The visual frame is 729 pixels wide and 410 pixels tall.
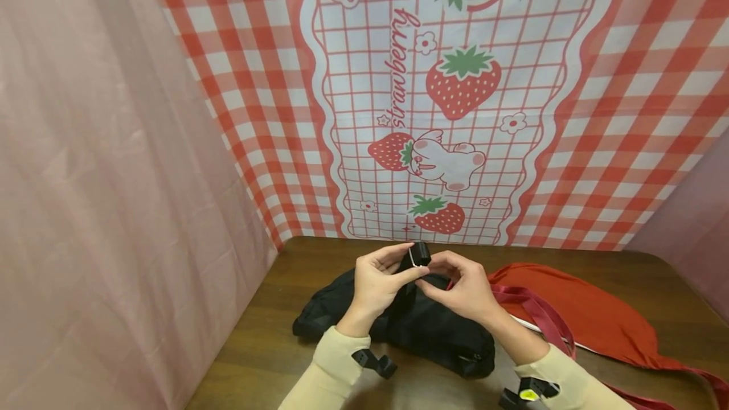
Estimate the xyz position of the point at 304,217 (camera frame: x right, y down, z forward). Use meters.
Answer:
(-0.163, 0.043, 0.838)

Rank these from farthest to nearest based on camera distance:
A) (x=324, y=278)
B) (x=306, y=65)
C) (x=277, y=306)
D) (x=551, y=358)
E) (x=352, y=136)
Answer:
(x=324, y=278) → (x=277, y=306) → (x=352, y=136) → (x=306, y=65) → (x=551, y=358)

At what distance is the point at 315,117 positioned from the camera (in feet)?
1.956

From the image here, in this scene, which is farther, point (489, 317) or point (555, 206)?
point (555, 206)

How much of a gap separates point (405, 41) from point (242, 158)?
44.4cm

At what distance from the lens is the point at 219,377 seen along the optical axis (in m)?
0.549

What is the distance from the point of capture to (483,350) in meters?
0.525

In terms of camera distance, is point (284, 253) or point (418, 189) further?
point (284, 253)

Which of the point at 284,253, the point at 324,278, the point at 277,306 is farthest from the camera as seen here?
the point at 284,253

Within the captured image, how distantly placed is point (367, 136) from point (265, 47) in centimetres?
26.8

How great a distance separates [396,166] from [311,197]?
26.7 centimetres

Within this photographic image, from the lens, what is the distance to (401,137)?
59.4 centimetres

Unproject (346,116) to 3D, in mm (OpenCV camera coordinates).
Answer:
(-24, -203, 579)

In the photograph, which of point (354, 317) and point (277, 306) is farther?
point (277, 306)

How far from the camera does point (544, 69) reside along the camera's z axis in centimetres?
46.4

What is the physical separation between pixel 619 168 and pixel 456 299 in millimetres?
498

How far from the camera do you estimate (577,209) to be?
25.83 inches

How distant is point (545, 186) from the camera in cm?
62.5

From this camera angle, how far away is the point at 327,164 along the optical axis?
682 millimetres

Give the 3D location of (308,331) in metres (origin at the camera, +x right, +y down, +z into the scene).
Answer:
(-0.104, 0.295, 0.579)

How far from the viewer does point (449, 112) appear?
52.8cm

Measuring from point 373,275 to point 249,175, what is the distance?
1.473 ft

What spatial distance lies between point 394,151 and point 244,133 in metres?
0.354
